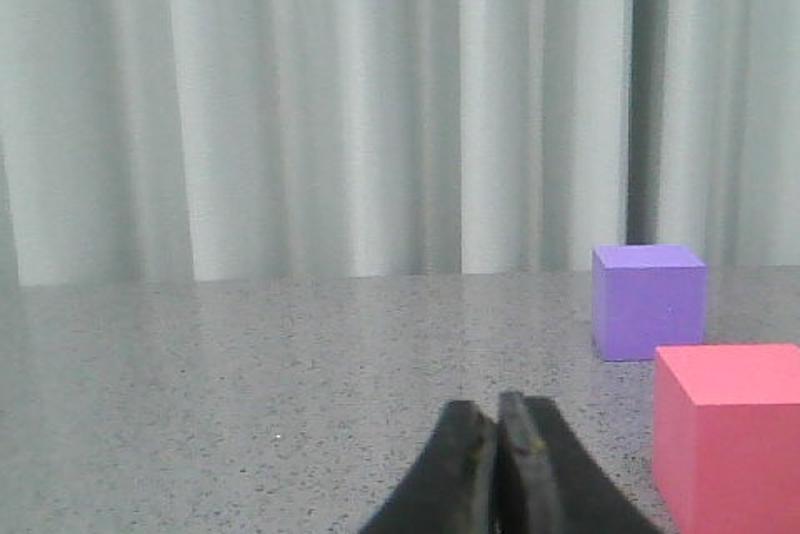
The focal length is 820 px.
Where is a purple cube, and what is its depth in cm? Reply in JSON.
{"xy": [647, 286], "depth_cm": 49.2}
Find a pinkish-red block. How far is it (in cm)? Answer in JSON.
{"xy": [754, 421], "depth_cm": 29.2}
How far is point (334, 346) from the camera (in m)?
0.54
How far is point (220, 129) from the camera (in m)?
0.68
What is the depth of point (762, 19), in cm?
71.0
